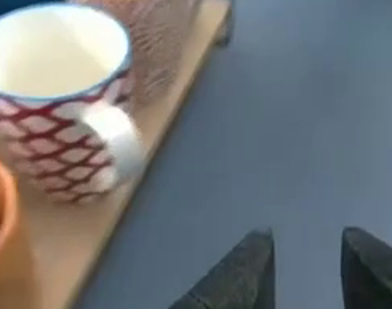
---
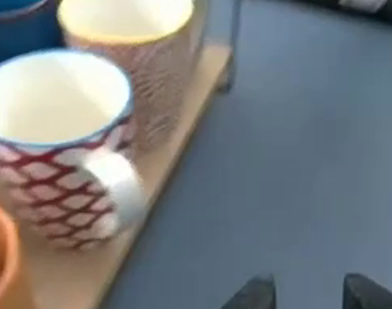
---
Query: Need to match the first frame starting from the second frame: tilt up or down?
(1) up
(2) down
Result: (2)
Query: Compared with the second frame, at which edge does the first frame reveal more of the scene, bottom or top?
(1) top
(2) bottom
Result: (2)
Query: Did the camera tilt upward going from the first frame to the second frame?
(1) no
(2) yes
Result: (2)
